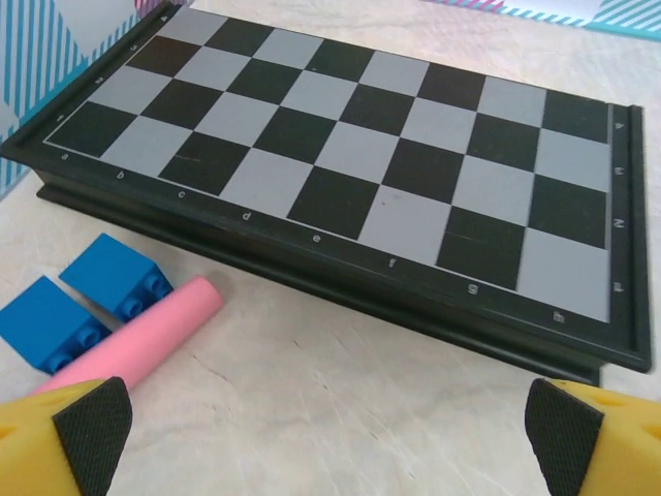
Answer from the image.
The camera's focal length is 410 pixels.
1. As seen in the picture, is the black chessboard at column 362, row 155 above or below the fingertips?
above
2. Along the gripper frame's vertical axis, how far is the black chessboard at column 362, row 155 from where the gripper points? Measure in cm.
up 1.8
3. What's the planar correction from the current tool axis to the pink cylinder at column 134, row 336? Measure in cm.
left 9.1 and down 5.0
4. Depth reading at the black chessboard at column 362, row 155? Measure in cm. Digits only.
23.6
